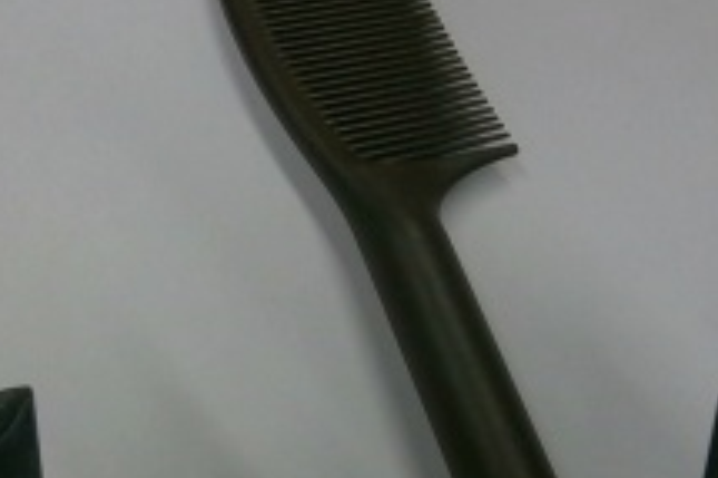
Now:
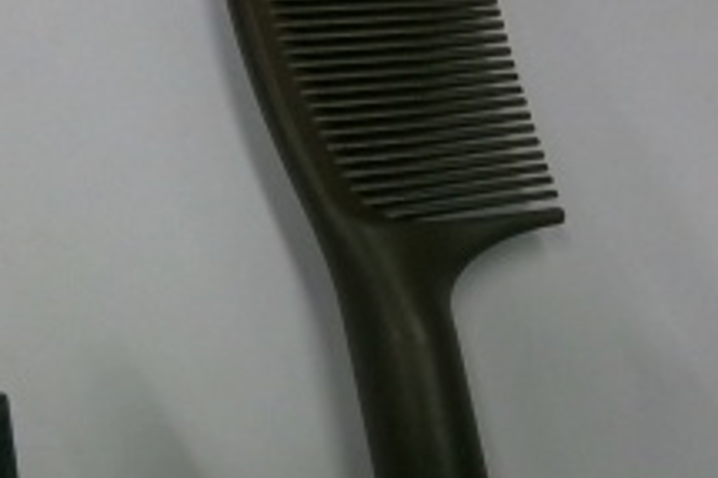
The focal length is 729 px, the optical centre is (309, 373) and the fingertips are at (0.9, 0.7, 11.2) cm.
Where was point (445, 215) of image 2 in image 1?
[421, 156]
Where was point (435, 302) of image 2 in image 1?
[427, 213]
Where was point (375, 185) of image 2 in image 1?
[363, 138]
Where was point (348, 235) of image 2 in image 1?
[348, 175]
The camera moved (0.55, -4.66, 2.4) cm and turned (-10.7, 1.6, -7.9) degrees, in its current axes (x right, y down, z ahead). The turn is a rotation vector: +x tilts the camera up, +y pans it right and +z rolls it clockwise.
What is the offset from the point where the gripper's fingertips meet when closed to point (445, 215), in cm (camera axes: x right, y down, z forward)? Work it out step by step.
Same point in image 1: (421, 156)
Lens distortion: small
With the camera's turn undone = (421, 156) rotated by (10.7, -1.6, 7.9) degrees = (448, 17)
Parallax in y = 17 − 215 = -198 px
Pixels from centre = 17 − 373 = -356 px
Depth = (focal length × move down − pixels from centre × move ahead) ÷ parallax = (729 × (-4.66) − (-356) × 2.4) ÷ (-198) = (-3397.14 − (-854.4)) ÷ (-198) = -2542.74 ÷ (-198) = 12.8 cm
Right of the camera = (x − centre x) × depth ÷ focal length = (445 − 309) × 12.8 ÷ 729 = 2.4 cm
Down from the camera = (y − centre y) × depth ÷ focal length = (215 − 373) × 12.8 ÷ 729 = -2.8 cm
From the fingertips = (right, down, depth) − fingertips = (2.4, -2.8, 12.8) − (0.9, 0.7, 11.2) = (1.5, -3.5, 1.6) cm
Between the fingers? no
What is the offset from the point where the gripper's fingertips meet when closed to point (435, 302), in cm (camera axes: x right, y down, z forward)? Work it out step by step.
Same point in image 1: (427, 213)
Lens distortion: small
With the camera's turn undone = (427, 213) rotated by (10.7, -1.6, 7.9) degrees = (444, 82)
Parallax in y = 82 − 302 = -220 px
Pixels from centre = 82 − 373 = -291 px
Depth = (focal length × move down − pixels from centre × move ahead) ÷ parallax = (729 × (-4.66) − (-291) × 2.4) ÷ (-220) = (-3397.14 − (-698.4)) ÷ (-220) = -2698.74 ÷ (-220) = 12.3 cm
Right of the camera = (x − centre x) × depth ÷ focal length = (435 − 309) × 12.3 ÷ 729 = 2.1 cm
Down from the camera = (y − centre y) × depth ÷ focal length = (302 − 373) × 12.3 ÷ 729 = -1.2 cm
From the fingertips = (right, down, depth) − fingertips = (2.1, -1.2, 12.3) − (0.9, 0.7, 11.2) = (1.2, -1.9, 1.1) cm
Between the fingers? no
